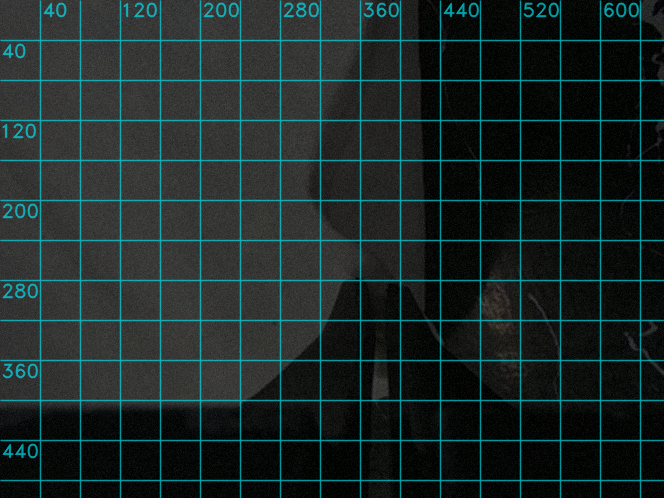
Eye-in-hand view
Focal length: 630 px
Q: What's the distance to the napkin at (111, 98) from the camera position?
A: about 262 millimetres
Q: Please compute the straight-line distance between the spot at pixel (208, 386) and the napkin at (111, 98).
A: about 134 millimetres
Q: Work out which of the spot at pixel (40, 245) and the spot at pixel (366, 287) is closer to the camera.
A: the spot at pixel (366, 287)
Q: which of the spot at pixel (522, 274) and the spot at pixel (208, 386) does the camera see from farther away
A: the spot at pixel (208, 386)
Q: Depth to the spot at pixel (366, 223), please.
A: about 178 millimetres
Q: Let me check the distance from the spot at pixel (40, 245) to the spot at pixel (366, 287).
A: about 237 millimetres
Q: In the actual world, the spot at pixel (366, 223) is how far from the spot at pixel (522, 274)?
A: about 58 millimetres
